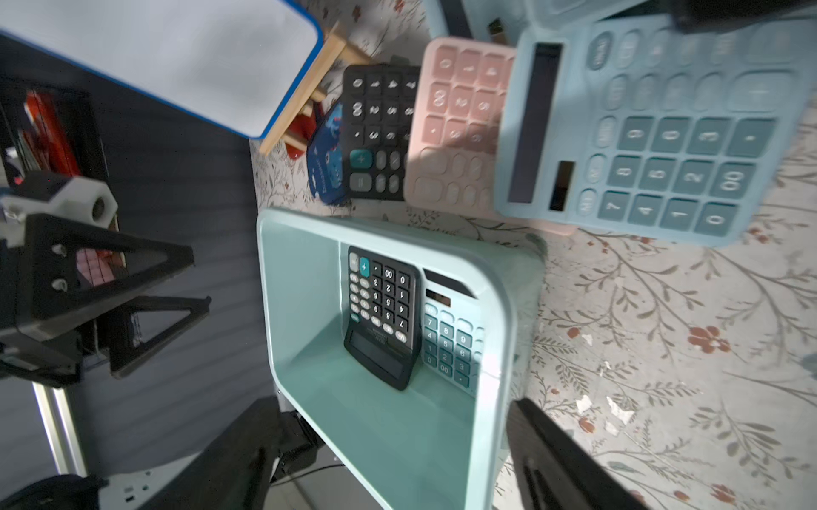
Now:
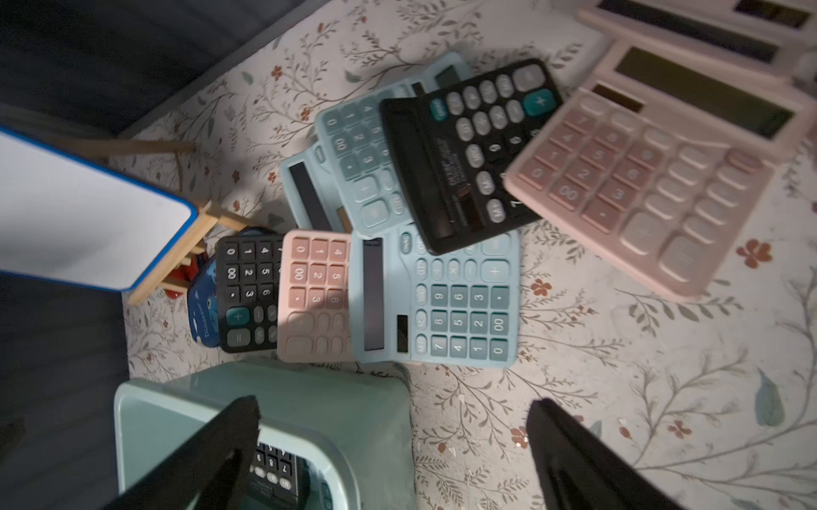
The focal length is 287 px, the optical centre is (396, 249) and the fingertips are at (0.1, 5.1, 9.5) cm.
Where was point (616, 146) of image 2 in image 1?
out of view
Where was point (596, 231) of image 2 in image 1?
out of view
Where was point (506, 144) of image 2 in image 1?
out of view
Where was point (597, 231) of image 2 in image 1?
out of view
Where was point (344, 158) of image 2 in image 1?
out of view
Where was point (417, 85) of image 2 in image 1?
out of view
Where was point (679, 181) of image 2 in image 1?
out of view
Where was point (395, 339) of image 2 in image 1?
[550, 193]
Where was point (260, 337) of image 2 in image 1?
[381, 185]
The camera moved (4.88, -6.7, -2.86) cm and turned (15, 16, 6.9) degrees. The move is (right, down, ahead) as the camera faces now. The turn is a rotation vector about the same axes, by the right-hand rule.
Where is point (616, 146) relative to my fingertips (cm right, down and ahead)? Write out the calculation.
Same point in image 1: out of view, so can't triangulate
Depth ≈ 18.7 cm
Right of the camera ≈ 14.4 cm
Down from the camera ≈ -6.3 cm
From the fingertips = (right, down, depth) − fingertips = (14.4, -6.3, 18.7) − (0.1, 5.1, 9.5) = (14.3, -11.4, 9.2) cm
Between the fingers? no
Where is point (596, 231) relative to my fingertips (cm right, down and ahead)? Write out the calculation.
Same point in image 1: out of view, so can't triangulate
Depth ≈ 16.9 cm
Right of the camera = (x − centre x) × depth ÷ focal length = (596 − 396) × 16.9 ÷ 287 = 11.8 cm
Down from the camera = (y − centre y) × depth ÷ focal length = (231 − 249) × 16.9 ÷ 287 = -1.1 cm
From the fingertips = (right, down, depth) − fingertips = (11.8, -1.1, 16.9) − (0.1, 5.1, 9.5) = (11.7, -6.2, 7.4) cm
Between the fingers? no
